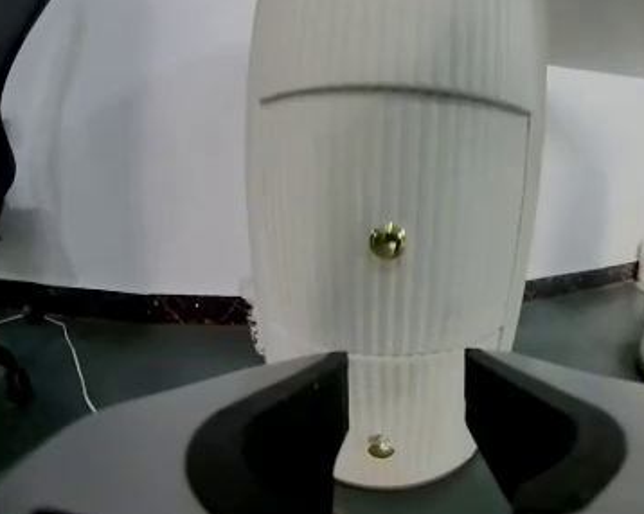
(1) Need depth of the surface at (263, 38) from the camera. Tell me briefly.
Solution: About 20.8cm.
(2) How far from the surface at (461, 128) is the surface at (187, 160)? Tell me briefly.
Solution: It's about 63.5cm.
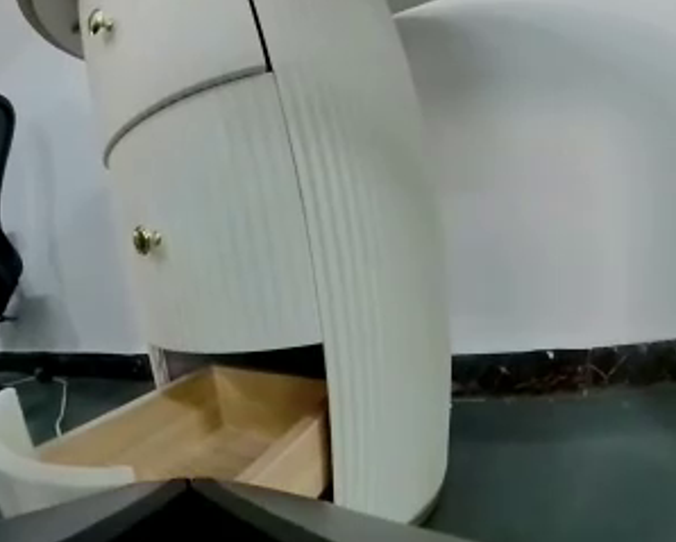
(3) Need depth of the surface at (418, 257) from the camera. Tell me briefly.
Solution: About 32.5cm.
(4) How far from the surface at (246, 506) is the surface at (17, 100)? Tell me briefly.
Solution: It's about 151.1cm.
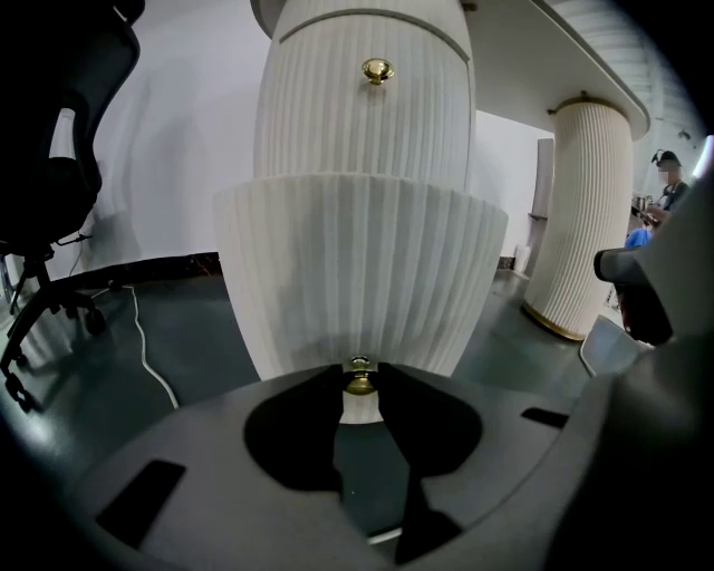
(5) Need depth of the surface at (491, 163) from the camera. Tell me briefly.
Solution: About 59.2cm.
(6) How far from the surface at (440, 176) is the surface at (432, 166)? Tell me briefly.
Solution: It's about 1.5cm.
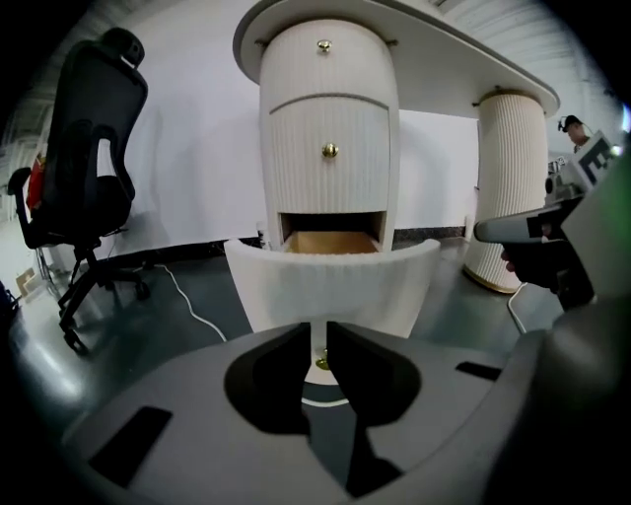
(7) Need depth of the surface at (431, 313) from the camera. Tell me briefly.
Solution: About 35.0cm.
(8) How far from the surface at (431, 313) is the surface at (218, 325)? Tell me briefly.
Solution: It's about 60.3cm.
